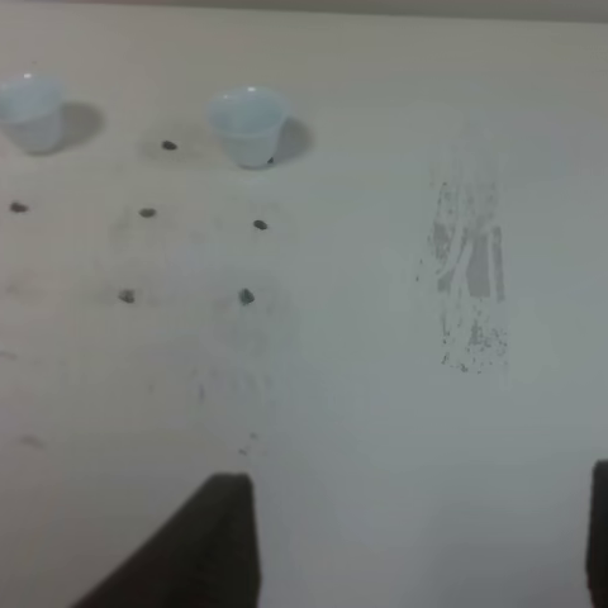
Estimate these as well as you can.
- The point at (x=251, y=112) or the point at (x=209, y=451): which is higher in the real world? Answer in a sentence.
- Of the point at (x=251, y=112) and the point at (x=209, y=451), the point at (x=251, y=112) is higher.
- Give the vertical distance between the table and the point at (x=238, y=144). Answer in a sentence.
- The point at (x=238, y=144) is 3.4 centimeters above the table.
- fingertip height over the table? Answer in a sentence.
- The tool tip's height over the table is 25.2 centimeters.
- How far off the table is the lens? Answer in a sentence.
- The camera is 36.3 centimeters above the table.
